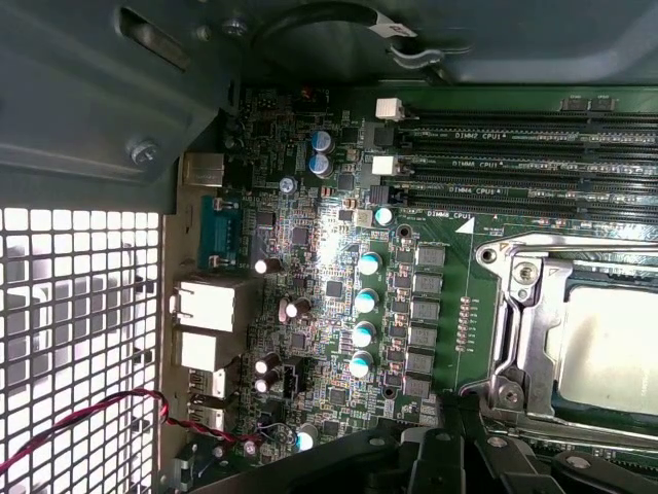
Seen from the camera, of the spot at pixel (382, 171) and the spot at pixel (348, 221) the further one is the spot at pixel (348, 221).
Seen from the camera, of the spot at pixel (136, 125) and the cpu cover at (524, 329) the further one is the cpu cover at (524, 329).
Seen from the camera, of the spot at pixel (519, 220) and the spot at pixel (181, 50) the further one is the spot at pixel (519, 220).
Seen from the camera, of the spot at pixel (78, 272) and the spot at pixel (628, 161) the further one is the spot at pixel (628, 161).
